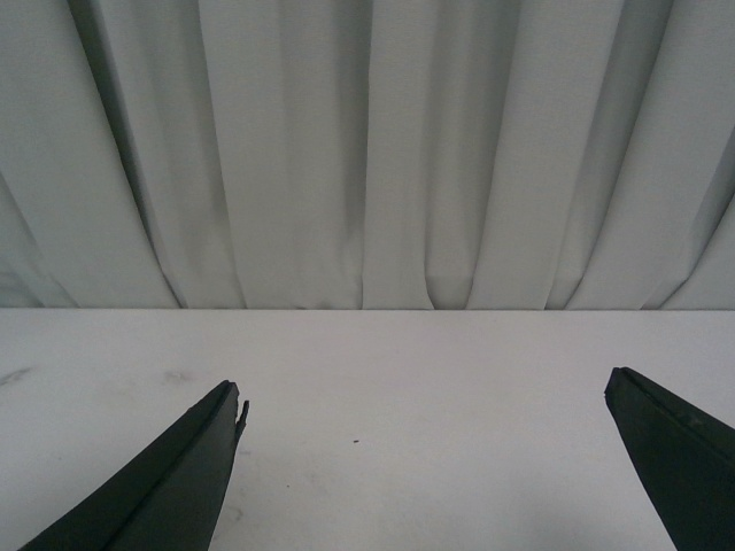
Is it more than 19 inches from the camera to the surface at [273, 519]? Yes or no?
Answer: no
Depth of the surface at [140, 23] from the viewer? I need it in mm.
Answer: 378 millimeters
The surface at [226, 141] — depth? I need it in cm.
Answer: 42.1 centimeters
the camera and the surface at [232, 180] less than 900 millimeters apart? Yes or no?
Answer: yes
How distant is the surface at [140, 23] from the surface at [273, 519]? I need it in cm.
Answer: 41.4 centimeters
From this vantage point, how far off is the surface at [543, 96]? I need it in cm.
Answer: 39.2 centimeters
